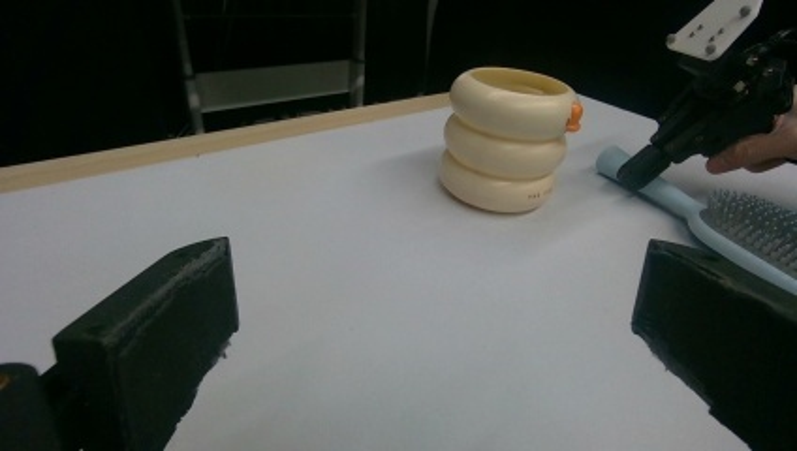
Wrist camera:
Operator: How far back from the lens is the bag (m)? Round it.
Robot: Not found.
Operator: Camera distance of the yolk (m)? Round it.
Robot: No yolk in view.
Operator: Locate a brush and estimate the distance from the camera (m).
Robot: (743, 220), 0.32 m
